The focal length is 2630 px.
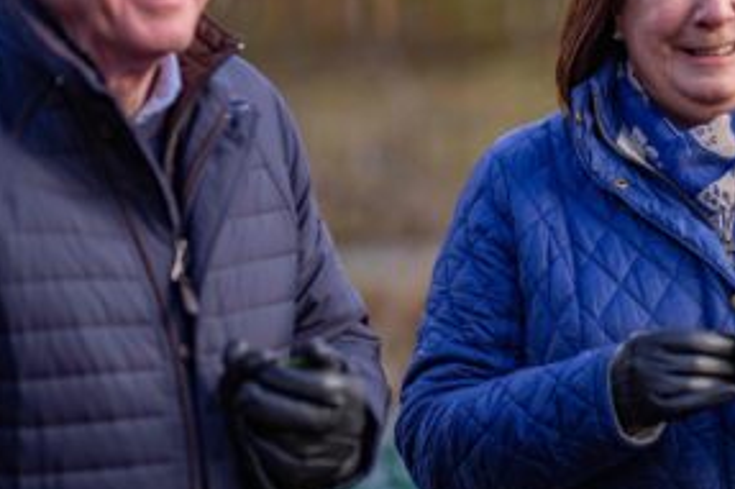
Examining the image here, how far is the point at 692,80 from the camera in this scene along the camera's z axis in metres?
3.55

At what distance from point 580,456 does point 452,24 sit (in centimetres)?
980

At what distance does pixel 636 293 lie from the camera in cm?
350

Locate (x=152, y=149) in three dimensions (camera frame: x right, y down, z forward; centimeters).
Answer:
(-27, -12, 332)

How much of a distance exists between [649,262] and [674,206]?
0.27 feet

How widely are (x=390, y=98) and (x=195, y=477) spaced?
9159 mm

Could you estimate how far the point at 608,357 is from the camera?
3346 millimetres

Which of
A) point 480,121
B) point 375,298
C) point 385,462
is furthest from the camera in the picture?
point 480,121

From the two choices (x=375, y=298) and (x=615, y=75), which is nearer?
(x=615, y=75)

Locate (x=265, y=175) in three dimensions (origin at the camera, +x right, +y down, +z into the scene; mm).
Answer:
(-134, -90, 3444)

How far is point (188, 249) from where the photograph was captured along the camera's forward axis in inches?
130

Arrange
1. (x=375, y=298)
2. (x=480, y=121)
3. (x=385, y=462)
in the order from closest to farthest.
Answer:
1. (x=385, y=462)
2. (x=375, y=298)
3. (x=480, y=121)

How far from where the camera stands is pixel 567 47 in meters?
3.71

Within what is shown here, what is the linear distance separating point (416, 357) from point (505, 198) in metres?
0.25

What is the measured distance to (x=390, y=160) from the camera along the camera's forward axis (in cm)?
1149

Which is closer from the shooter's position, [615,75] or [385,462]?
[615,75]

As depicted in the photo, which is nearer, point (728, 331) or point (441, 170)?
point (728, 331)

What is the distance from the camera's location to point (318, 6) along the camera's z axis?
13.1 metres

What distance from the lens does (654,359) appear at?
3.28 meters

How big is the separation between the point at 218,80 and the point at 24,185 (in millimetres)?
348

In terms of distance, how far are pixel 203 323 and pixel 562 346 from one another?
0.53 m

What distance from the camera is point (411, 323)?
983 cm

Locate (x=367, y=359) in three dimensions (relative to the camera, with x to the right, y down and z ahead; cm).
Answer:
(0, 16, 356)
